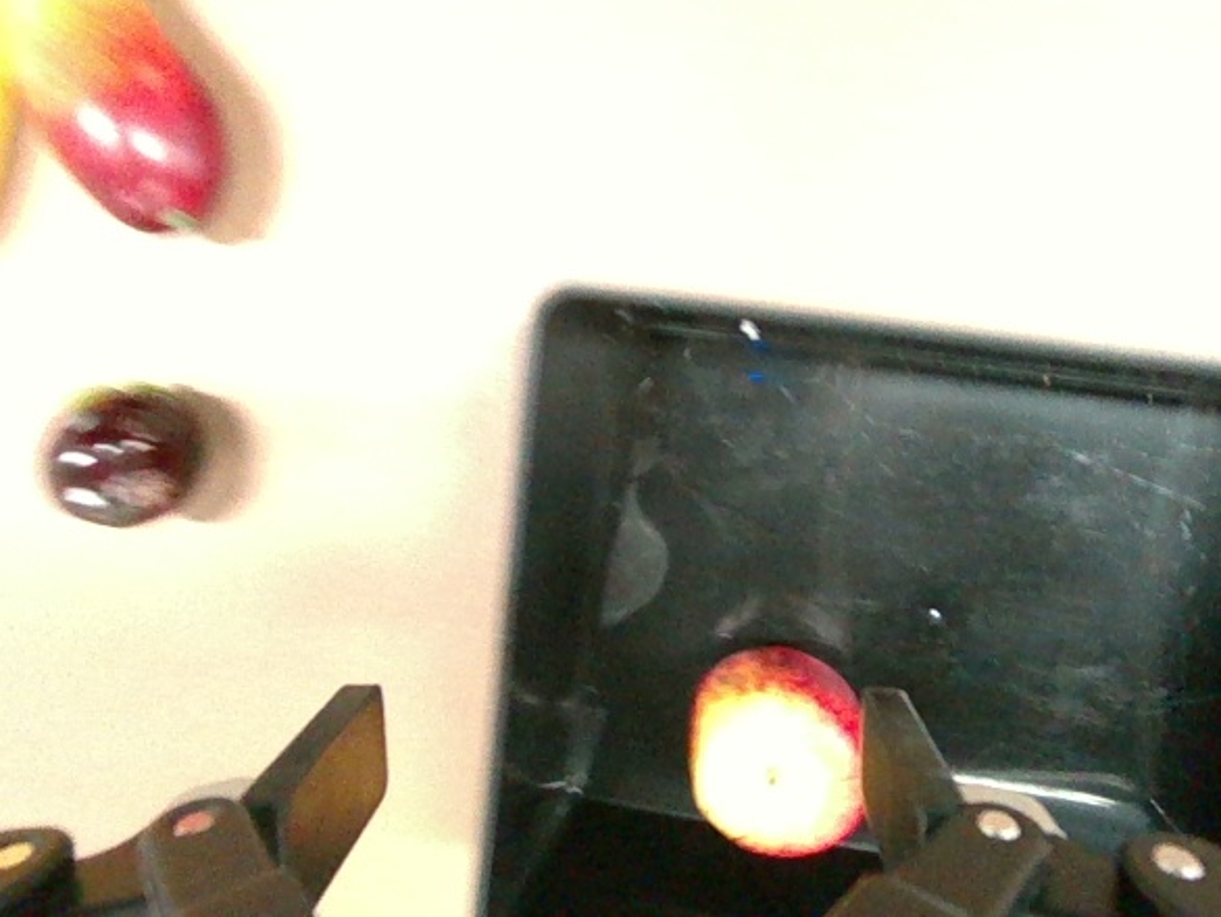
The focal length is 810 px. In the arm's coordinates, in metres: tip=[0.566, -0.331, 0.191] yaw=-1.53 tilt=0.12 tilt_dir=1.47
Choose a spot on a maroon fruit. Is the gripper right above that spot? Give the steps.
Maroon fruit: at (119, 455)
Spot straight below the gripper: (704, 536)
Gap right in the picture ≈ -0.241 m
Gap up in the picture ≈ 0.043 m
Picture right, in the arm's axes = (cos(yaw), sin(yaw)) = (cos(-1.53), sin(-1.53)) = (0.041, -0.999)
Picture up, in the arm's axes = (-sin(yaw), cos(yaw)) = (0.999, 0.041)
Move = gap right × picture right + gap up × picture up = -0.241 × (0.041, -0.999) + 0.043 × (0.999, 0.041) = (0.033, 0.243) m
New position = tip + move = (0.566, -0.331) + (0.033, 0.243) = (0.599, -0.088) m
Length of the move = √(0.033² + 0.243²) = 0.245 m
Lined up (within 0.02 m)? 0.245 ≥ 0.02, so no
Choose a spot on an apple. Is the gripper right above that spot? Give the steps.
Apple: at (776, 753)
Spot straight below the gripper: (704, 536)
Gap right in the picture ≈ 0.030 m
Gap up in the picture ≈ -0.066 m
Picture right, in the arm's axes = (cos(yaw), sin(yaw)) = (cos(-1.53), sin(-1.53)) = (0.041, -0.999)
Picture up, in the arm's axes = (-sin(yaw), cos(yaw)) = (0.999, 0.041)
Move = gap right × picture right + gap up × picture up = 0.030 × (0.041, -0.999) + (-0.066) × (0.999, 0.041) = (-0.065, -0.033) m
New position = tip + move = (0.566, -0.331) + (-0.065, -0.033) = (0.501, -0.364) m
Length of the move = √((-0.065)² + (-0.033)²) = 0.073 m
Lined up (within 0.02 m)? 0.073 ≥ 0.02, so no
